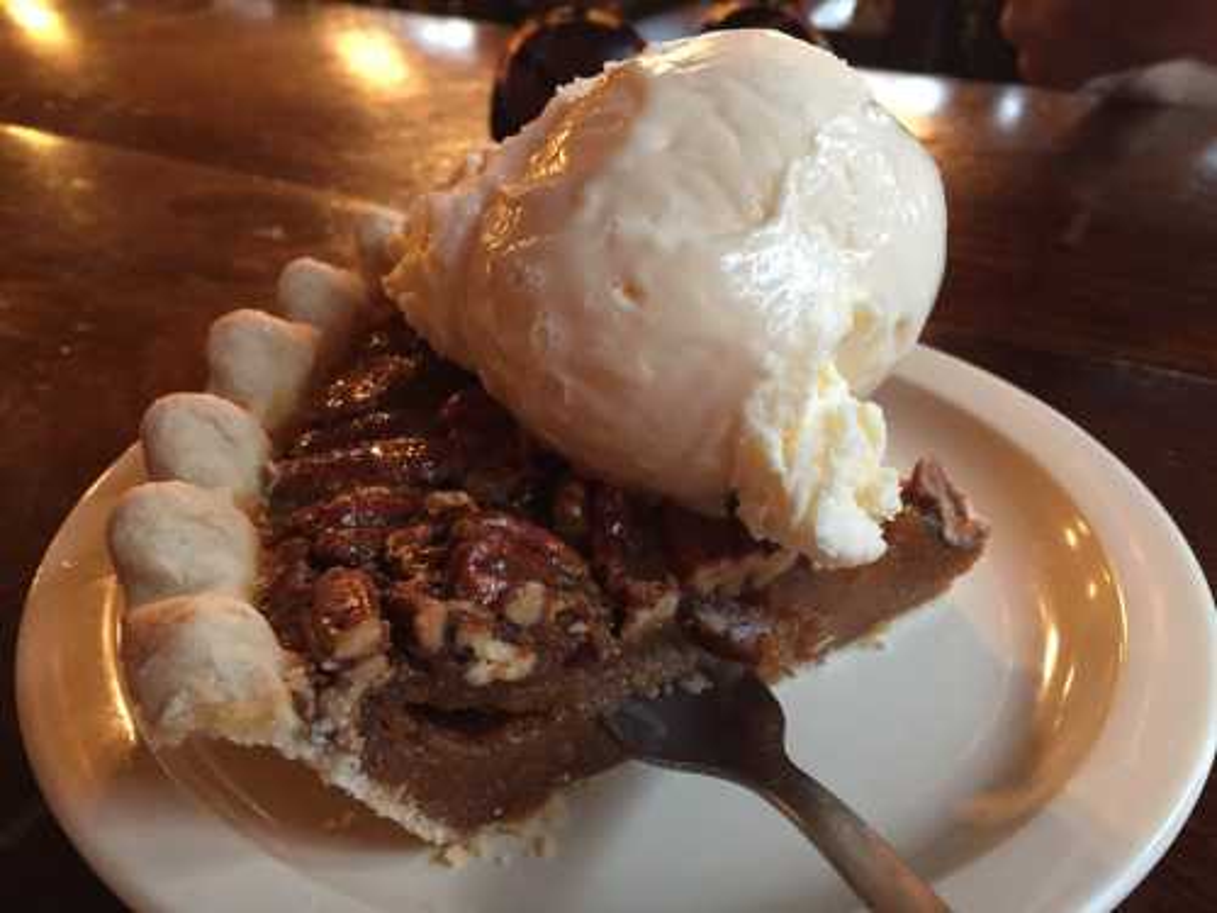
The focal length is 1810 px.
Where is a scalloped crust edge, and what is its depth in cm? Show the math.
Pixel: (212, 614)
Opposite edges: (237, 741), (290, 264)
Apparent size = sqrt((290 - 237)^2 + (741 - 264)^2) = 480 px
True size: about 6.6 cm
Distance = focal length * true size / apparent size = 1810 * 6.6 / 480 = 24.9 cm
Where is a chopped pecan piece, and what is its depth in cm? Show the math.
Pixel: (361, 468)
Opposite edges: (273, 483), (449, 456)
Apparent size = sqrt((449 - 273)^2 + (483 - 456)^2) = 178 px
True size: about 2.7 cm
Distance = focal length * true size / apparent size = 1810 * 2.7 / 178 = 27.5 cm
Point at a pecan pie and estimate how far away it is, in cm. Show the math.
Pixel: (439, 575)
Opposite edges: (110, 524), (928, 597)
Apparent size = sqrt((928 - 110)^2 + (597 - 524)^2) = 821 px
True size: about 12.0 cm
Distance = focal length * true size / apparent size = 1810 * 12.0 / 821 = 26.5 cm
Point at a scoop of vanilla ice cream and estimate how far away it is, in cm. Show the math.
Pixel: (697, 281)
Opposite edges: (463, 174), (887, 368)
Apparent size = sqrt((887 - 463)^2 + (368 - 174)^2) = 466 px
True size: about 6.7 cm
Distance = focal length * true size / apparent size = 1810 * 6.7 / 466 = 26.0 cm
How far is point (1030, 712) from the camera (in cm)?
27.4
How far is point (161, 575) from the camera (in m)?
0.253
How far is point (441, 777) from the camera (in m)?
0.260
